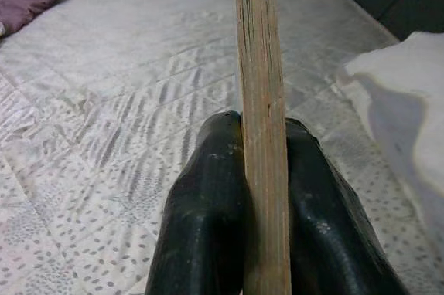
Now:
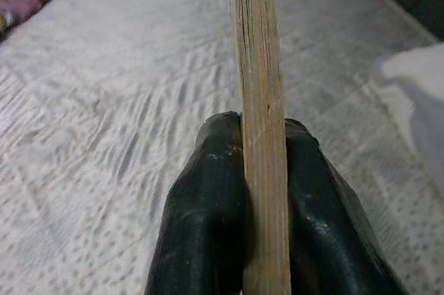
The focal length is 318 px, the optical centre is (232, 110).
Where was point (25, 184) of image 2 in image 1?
[13, 173]
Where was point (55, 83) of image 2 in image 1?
[44, 85]
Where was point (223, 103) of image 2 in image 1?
[200, 101]
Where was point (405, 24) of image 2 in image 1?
[375, 31]
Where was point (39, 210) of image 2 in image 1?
[26, 194]
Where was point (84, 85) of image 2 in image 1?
[72, 87]
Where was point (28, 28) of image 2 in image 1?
[19, 38]
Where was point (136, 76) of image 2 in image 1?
[121, 79]
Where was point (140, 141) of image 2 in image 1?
[122, 134]
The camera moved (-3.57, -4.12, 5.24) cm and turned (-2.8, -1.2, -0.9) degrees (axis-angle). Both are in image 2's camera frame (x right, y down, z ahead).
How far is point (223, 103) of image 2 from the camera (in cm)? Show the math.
Match in image 1: (200, 101)
Lens distortion: small
Without the rotation = (200, 101) rotated by (2.8, 1.2, 0.9) degrees = (207, 85)
Shift in y = 85 - 103 = -18 px
Pixels from centre = 85 - 110 = -25 px
Depth = (focal length · move down - pixels from centre · move ahead) / shift = (318 · (-4.12) - (-25) · 5.24) / (-18) = (-1310.16 - (-131)) / (-18) = -1179.16 / (-18) = 65.5 cm
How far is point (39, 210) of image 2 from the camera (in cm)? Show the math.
Match in image 1: (26, 194)
Lens distortion: small
Without the rotation = (26, 194) rotated by (2.8, 1.2, 0.9) degrees = (36, 173)
Shift in y = 173 - 210 = -37 px
Pixels from centre = 173 - 110 = 63 px
Depth = (focal length · move down - pixels from centre · move ahead) / shift = (318 · (-4.12) - 63 · 5.24) / (-37) = (-1310.16 - 330.12) / (-37) = -1640.28 / (-37) = 44.3 cm
